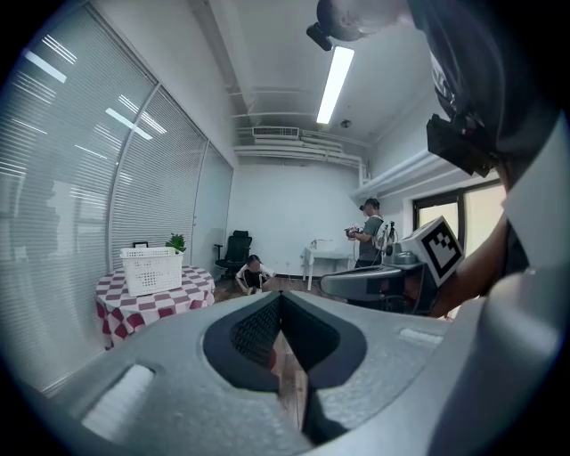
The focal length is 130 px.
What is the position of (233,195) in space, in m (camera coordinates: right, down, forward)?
(-1.153, -0.702, 2.969)

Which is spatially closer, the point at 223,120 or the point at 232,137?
the point at 223,120

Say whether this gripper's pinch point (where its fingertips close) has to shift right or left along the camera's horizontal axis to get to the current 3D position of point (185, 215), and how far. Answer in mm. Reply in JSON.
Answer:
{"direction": "left", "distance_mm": 1276}

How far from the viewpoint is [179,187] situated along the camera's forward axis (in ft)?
4.41

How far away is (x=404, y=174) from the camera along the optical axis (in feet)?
4.82

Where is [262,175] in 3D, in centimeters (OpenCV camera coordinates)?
(-49.9, -119.7, 302.7)

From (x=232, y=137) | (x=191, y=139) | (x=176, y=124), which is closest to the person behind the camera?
(x=176, y=124)

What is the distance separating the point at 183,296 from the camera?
58.8 cm

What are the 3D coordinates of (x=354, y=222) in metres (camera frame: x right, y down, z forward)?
(1.688, -0.082, 2.986)

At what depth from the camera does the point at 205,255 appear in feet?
6.60

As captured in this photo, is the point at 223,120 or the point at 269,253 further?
the point at 269,253

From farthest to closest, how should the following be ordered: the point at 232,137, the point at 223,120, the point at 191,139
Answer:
1. the point at 232,137
2. the point at 223,120
3. the point at 191,139

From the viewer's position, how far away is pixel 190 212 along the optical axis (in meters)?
1.60

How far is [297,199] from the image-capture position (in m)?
3.00

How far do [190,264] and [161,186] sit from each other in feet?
3.58

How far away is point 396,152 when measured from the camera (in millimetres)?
1868

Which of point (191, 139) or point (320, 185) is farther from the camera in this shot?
point (320, 185)

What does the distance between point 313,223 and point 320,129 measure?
2076mm

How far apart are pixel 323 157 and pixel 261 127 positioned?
1.44 meters

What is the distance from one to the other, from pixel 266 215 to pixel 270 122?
2152mm

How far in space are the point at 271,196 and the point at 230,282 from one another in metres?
2.02

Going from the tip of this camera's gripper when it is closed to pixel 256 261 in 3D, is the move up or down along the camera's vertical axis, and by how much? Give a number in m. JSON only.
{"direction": "down", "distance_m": 0.484}

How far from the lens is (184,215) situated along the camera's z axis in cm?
149.2

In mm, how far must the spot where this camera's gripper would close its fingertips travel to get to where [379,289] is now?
111

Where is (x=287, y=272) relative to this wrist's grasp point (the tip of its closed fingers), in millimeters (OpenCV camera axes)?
(78, 1030, 2844)

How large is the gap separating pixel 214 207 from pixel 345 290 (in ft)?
8.14

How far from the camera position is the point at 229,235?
9.545ft
